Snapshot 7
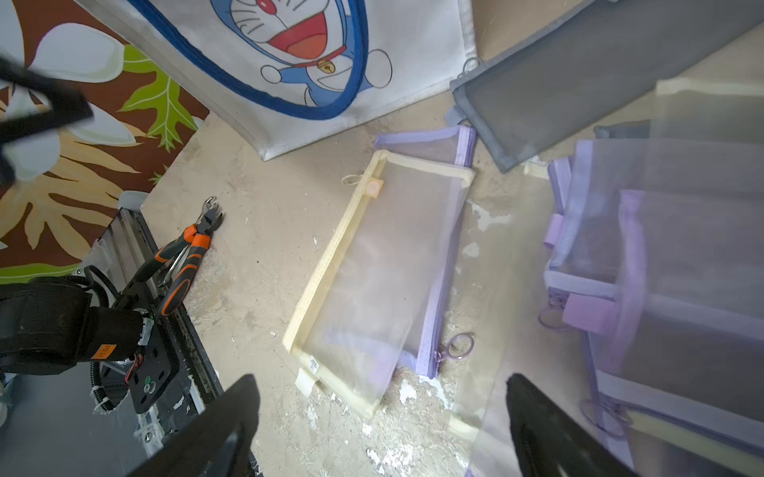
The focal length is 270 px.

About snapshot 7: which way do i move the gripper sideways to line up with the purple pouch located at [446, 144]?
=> right
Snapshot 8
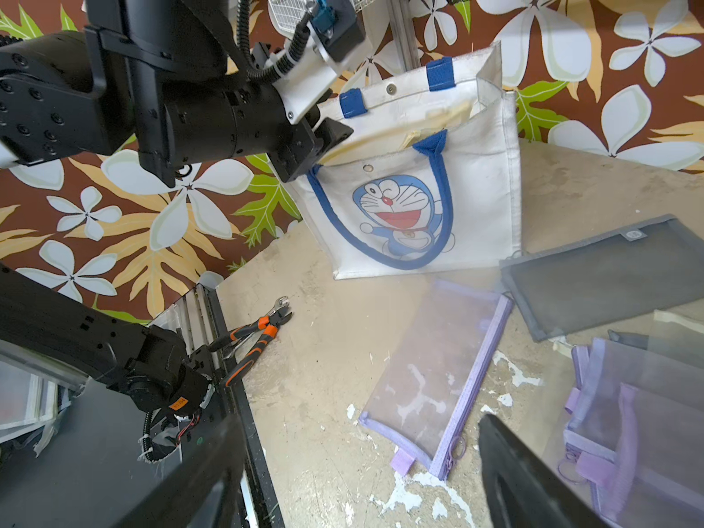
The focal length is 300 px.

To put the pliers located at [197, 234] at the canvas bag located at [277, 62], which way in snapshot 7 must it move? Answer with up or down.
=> up
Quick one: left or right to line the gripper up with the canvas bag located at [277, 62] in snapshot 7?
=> left
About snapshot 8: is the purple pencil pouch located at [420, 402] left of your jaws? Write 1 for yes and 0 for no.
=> 0
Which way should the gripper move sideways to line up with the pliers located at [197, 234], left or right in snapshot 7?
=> left
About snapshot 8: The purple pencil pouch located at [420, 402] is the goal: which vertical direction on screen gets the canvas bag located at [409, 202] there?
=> down
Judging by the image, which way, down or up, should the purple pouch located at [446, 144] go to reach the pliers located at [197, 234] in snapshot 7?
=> down
